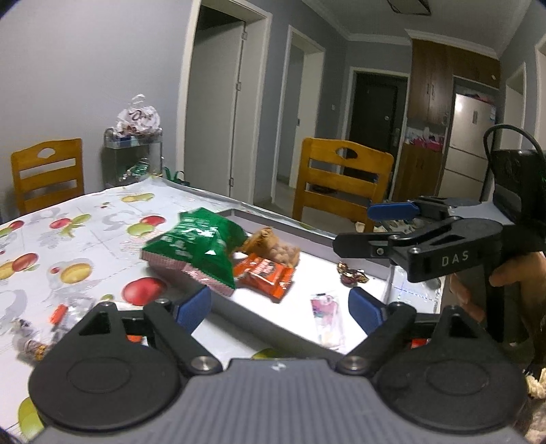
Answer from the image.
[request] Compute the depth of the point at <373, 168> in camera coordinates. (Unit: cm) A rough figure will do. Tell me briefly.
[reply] Around 102 centimetres.
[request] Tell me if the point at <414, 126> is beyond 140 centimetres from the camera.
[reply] yes
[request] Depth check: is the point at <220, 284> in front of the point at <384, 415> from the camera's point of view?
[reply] no
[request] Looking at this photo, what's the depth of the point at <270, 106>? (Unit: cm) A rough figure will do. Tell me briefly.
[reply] 241 centimetres.
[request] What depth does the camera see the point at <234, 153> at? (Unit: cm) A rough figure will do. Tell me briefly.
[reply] Roughly 255 centimetres.
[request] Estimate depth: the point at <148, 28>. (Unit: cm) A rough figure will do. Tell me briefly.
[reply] Somewhere near 110 centimetres.
